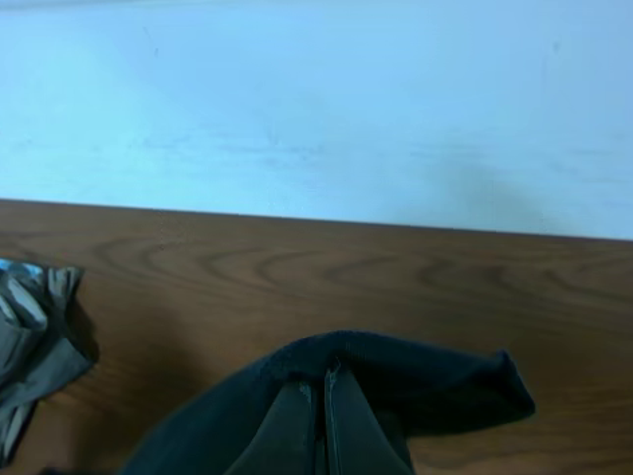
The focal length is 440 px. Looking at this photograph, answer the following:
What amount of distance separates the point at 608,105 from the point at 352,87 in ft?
0.92

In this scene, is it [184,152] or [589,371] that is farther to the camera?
[184,152]

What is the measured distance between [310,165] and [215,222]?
214 millimetres

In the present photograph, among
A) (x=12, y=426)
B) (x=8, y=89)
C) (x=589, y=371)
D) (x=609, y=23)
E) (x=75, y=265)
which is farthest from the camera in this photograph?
(x=75, y=265)

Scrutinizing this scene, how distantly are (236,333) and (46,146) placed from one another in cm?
45.5

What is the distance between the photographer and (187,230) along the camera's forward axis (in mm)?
738

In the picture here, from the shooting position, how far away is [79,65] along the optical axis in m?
0.57

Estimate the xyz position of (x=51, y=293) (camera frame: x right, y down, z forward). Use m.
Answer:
(-0.396, 0.083, 0.650)

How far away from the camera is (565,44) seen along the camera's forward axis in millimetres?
428

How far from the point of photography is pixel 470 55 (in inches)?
18.02

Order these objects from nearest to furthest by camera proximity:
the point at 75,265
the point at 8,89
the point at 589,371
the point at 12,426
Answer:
the point at 589,371, the point at 12,426, the point at 8,89, the point at 75,265

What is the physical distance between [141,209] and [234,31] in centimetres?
41.2

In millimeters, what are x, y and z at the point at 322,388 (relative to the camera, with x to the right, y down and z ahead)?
(1, 27, 79)

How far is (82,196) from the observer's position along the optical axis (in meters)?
0.80

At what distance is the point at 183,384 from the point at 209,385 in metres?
0.04

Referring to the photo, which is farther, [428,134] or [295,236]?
[295,236]

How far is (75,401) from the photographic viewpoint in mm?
566

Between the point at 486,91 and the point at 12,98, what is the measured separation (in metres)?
0.67

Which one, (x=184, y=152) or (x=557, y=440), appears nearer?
(x=557, y=440)

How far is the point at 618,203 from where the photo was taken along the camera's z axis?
56.0cm

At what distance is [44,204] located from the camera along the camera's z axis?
835mm

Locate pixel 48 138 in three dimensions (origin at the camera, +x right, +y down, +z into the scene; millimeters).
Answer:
(-432, -159, 701)

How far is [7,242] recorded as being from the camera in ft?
2.56
